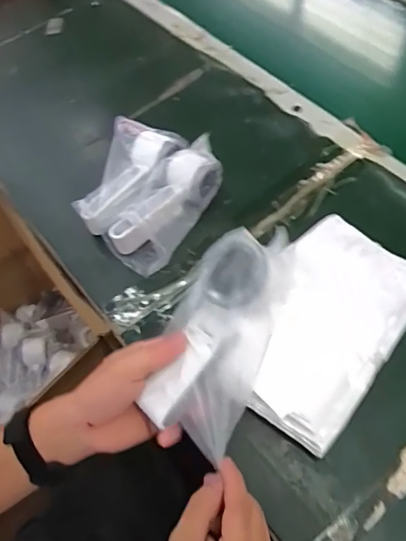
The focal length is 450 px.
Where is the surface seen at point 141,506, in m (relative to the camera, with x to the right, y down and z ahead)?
(-0.080, 0.306, 0.560)

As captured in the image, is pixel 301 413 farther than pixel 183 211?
No

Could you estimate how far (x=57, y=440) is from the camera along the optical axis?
0.373 m

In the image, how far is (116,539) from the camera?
1.778ft

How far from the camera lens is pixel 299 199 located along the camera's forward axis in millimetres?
606

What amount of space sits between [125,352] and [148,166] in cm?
31.5

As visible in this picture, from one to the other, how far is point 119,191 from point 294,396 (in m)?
0.346

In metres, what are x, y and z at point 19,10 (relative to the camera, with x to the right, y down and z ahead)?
(-0.359, -0.506, 0.932)

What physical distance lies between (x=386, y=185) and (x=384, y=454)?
1.079ft

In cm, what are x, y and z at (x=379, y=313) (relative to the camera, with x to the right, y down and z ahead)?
(18.5, 4.5, 47.1)

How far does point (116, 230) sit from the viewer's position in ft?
1.869

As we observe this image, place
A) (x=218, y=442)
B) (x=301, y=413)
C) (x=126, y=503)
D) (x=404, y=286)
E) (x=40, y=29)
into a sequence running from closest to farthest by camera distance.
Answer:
(x=218, y=442), (x=301, y=413), (x=404, y=286), (x=126, y=503), (x=40, y=29)

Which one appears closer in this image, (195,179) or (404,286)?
(404,286)

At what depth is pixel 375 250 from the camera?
515 mm

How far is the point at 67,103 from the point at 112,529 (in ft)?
2.212

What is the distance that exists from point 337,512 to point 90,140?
68.8cm

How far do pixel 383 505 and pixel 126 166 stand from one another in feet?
1.625

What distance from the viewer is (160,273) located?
572mm

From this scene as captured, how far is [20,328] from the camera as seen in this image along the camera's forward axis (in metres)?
0.964

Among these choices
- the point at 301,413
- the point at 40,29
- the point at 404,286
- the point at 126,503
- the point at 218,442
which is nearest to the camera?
the point at 218,442

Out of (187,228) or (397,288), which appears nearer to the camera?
(397,288)

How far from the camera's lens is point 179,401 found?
0.354m

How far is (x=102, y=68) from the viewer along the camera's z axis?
2.746 feet
